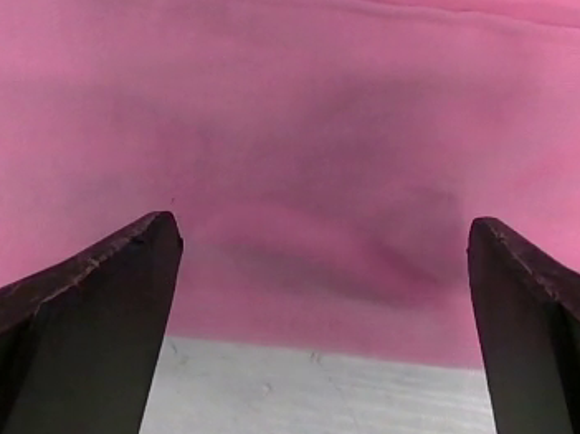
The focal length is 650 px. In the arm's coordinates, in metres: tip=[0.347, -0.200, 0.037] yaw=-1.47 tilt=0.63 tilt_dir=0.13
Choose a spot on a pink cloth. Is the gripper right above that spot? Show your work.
Pink cloth: at (334, 10)
Spot straight below the gripper: (324, 203)
Offset right in the image ~ 0.003 m
Offset up in the image ~ 0.049 m
Image right, in the arm's axes = (cos(yaw), sin(yaw)) = (cos(-1.47), sin(-1.47)) = (0.101, -0.995)
Image up, in the arm's axes = (-sin(yaw), cos(yaw)) = (0.995, 0.101)
Move = offset right * image right + offset up * image up = 0.003 * (0.101, -0.995) + 0.049 * (0.995, 0.101) = (0.049, 0.002) m
New position = tip + move = (0.347, -0.200) + (0.049, 0.002) = (0.396, -0.198) m
Distance to move = sqrt(0.049**2 + 0.002**2) = 0.049 m
Lined up (within 0.02 m)? 0.049 >= 0.02, so no
